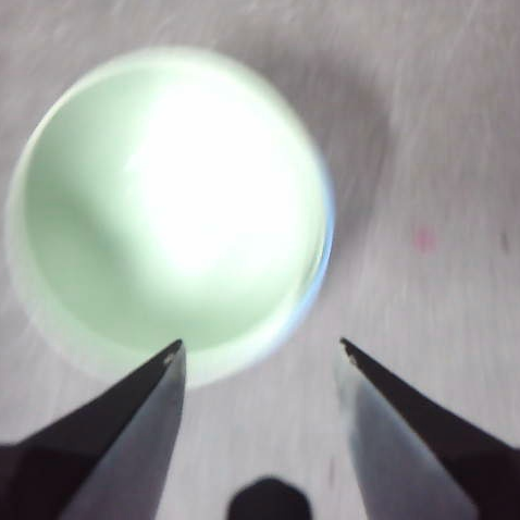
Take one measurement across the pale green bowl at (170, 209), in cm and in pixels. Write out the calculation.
Actual span ≈ 14.0 cm
Edges: (9, 199), (331, 232)
Span in pixels = sqrt((331 - 9)^2 + (232 - 199)^2) = 324 px
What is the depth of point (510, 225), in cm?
24.0
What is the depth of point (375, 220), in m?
0.259
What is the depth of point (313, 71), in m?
0.274
